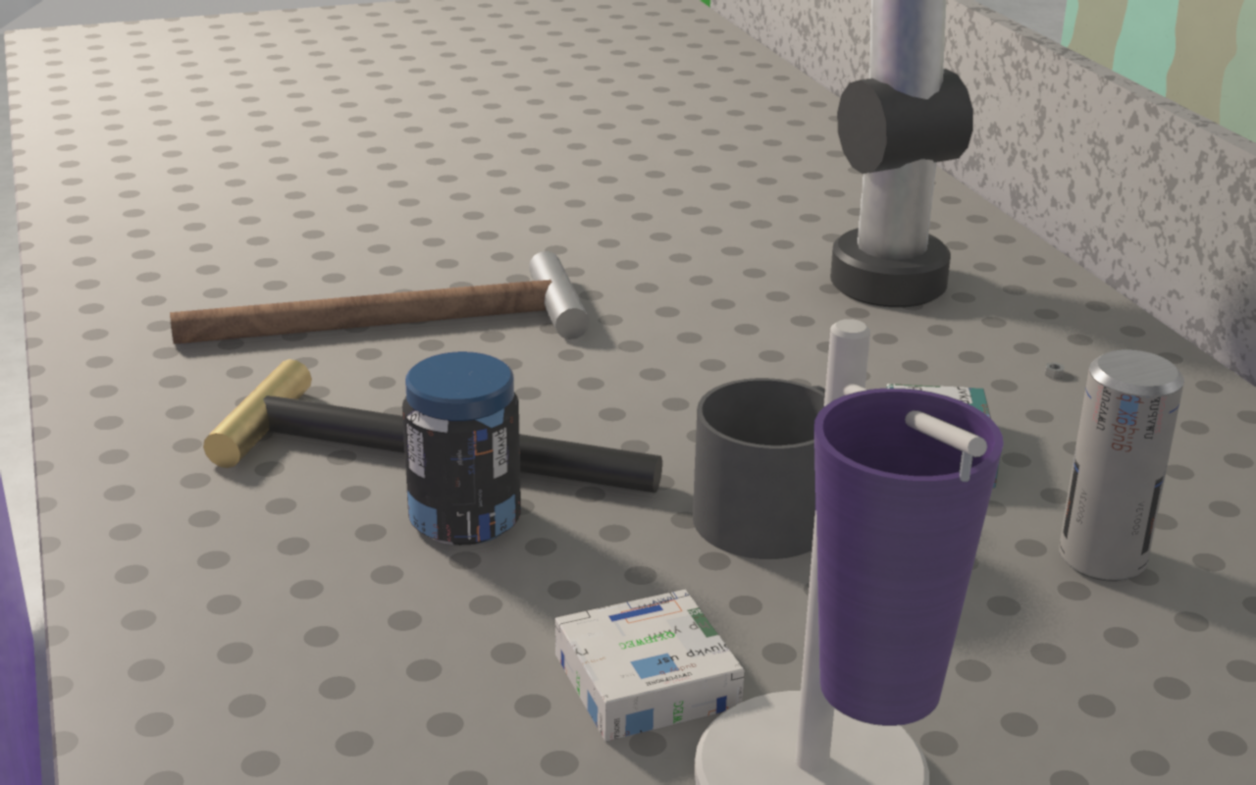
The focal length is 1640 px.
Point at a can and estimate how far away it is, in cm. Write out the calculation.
Position in the image: (1120, 463)
Edge pixels: (1096, 578), (1141, 352)
Apparent span = √((1141 - 1096)² + (578 - 352)²) = 230 px
True span ≈ 13.9 cm
Distance from the camera = focal length · true span / apparent span = 1640 · 13.9 / 230 = 99.1 cm
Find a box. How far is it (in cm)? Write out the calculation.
Position in the image: (648, 664)
Edge pixels: (571, 682), (725, 643)
Apparent span = √((725 - 571)² + (682 - 643)²) = 159 px
True span ≈ 8.5 cm
Distance from the camera = focal length · true span / apparent span = 1640 · 8.5 / 159 = 87.7 cm
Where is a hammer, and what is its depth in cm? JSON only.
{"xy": [386, 434], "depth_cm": 109.5}
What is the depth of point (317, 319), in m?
1.253
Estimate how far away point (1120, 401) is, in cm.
93.0
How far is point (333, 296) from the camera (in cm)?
132.5
